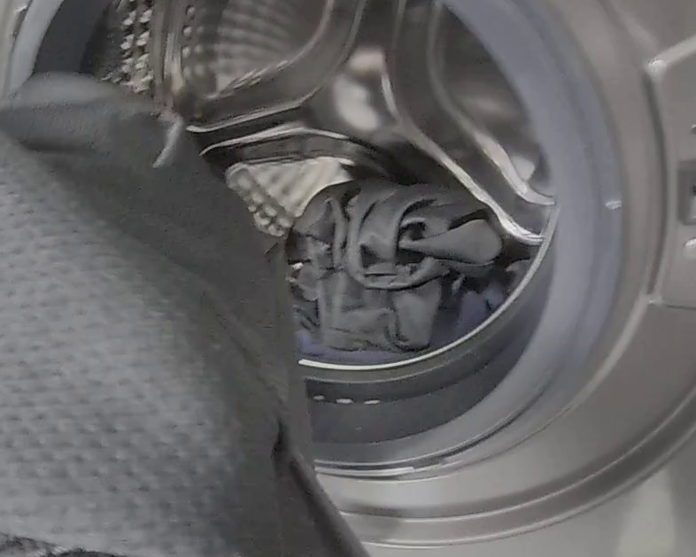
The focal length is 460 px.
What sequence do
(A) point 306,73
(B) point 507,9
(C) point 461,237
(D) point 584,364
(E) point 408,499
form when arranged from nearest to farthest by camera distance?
(B) point 507,9 → (D) point 584,364 → (E) point 408,499 → (C) point 461,237 → (A) point 306,73

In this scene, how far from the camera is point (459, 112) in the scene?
0.439 m

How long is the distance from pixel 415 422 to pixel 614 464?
0.112 metres

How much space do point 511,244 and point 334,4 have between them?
11.54 inches

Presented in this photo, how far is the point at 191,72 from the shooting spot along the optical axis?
48.4cm

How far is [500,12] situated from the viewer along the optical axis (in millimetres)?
137

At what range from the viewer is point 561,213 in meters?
0.170

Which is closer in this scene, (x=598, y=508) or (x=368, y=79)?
(x=598, y=508)

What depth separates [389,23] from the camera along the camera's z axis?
0.401m

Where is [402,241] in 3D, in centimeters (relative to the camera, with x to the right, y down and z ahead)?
(4.3, -2.8, 36.6)

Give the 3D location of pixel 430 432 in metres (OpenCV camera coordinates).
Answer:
(0.049, 0.088, 0.267)

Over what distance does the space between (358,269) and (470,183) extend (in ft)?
0.557

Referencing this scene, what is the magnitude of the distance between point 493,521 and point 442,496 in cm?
3.7

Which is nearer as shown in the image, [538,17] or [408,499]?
[538,17]

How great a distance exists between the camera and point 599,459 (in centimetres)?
23.1

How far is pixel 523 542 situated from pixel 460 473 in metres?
0.076

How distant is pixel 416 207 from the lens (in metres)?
0.375

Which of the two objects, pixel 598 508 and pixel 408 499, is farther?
pixel 408 499

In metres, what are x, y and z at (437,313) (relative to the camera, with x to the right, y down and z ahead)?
(0.073, 0.029, 0.381)

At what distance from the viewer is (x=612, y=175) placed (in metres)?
0.159

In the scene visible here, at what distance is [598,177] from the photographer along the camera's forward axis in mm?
159

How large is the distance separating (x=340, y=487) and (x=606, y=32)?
296 millimetres

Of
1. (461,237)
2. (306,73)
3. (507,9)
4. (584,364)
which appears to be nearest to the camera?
(507,9)
